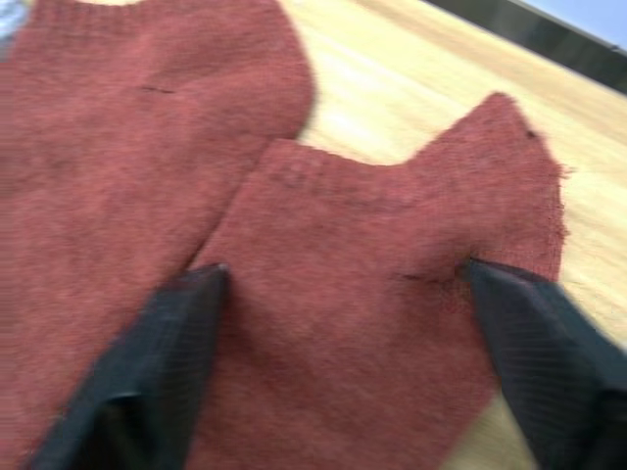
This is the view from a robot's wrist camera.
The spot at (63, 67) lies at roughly 12.5 centimeters from the camera.
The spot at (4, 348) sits 8.9 centimeters from the camera.
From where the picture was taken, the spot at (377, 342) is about 9.4 centimeters away.
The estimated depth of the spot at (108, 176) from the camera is 10.7 centimeters.
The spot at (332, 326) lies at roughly 9.4 centimeters from the camera.
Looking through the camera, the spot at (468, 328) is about 9.8 centimeters away.
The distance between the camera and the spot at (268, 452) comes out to 8.8 centimeters.
